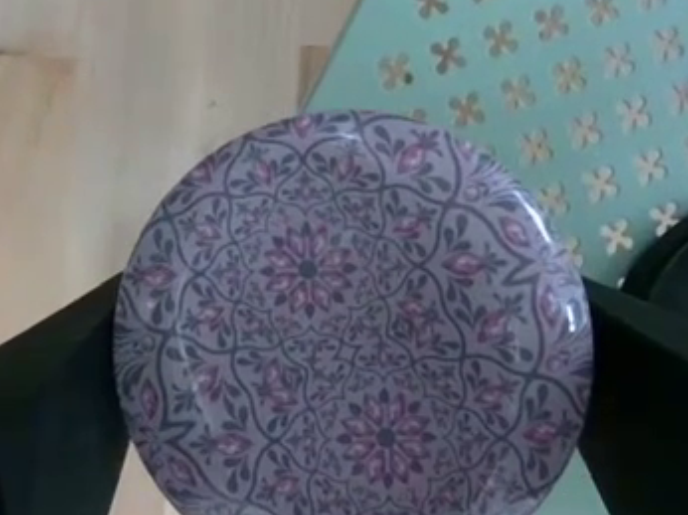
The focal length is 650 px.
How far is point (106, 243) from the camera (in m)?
0.256
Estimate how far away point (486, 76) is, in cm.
12.8
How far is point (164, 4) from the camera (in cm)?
25.9
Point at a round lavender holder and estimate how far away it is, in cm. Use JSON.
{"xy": [352, 344], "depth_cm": 8.4}
